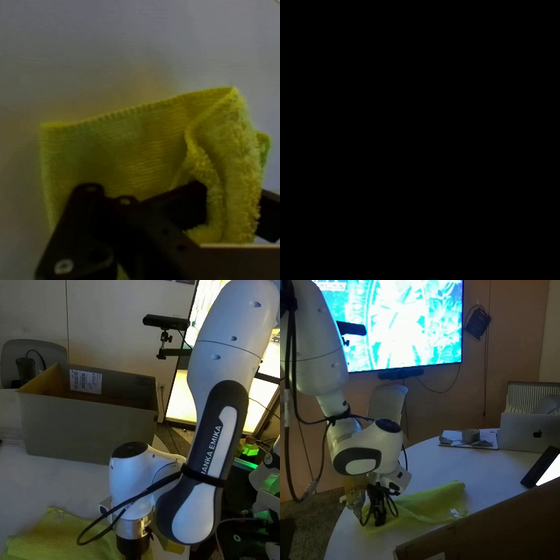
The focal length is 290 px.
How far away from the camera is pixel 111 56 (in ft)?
0.445

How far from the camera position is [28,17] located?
0.413ft

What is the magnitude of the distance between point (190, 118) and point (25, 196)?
0.287ft

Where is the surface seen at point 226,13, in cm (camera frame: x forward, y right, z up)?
(14.2, 4.4, 6.4)

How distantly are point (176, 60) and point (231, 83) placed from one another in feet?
0.108

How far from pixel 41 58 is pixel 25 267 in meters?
0.102

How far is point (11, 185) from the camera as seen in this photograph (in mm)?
134

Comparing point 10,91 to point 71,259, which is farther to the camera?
point 10,91

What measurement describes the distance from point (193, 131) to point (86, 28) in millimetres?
69

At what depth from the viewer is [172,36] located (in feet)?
0.458

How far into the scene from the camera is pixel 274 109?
157 mm

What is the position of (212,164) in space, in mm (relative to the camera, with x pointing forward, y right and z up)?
(137, 36, -12)

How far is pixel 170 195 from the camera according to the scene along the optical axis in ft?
0.401

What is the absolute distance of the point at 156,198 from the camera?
12.1cm

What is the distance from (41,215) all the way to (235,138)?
10.0cm

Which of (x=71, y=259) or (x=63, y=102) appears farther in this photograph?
(x=63, y=102)

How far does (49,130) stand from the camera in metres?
0.129

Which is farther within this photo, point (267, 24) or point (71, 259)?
point (267, 24)

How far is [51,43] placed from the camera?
5.10 inches

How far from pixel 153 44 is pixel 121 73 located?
21mm

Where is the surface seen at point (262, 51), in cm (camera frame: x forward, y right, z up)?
(15.0, 6.6, 4.8)
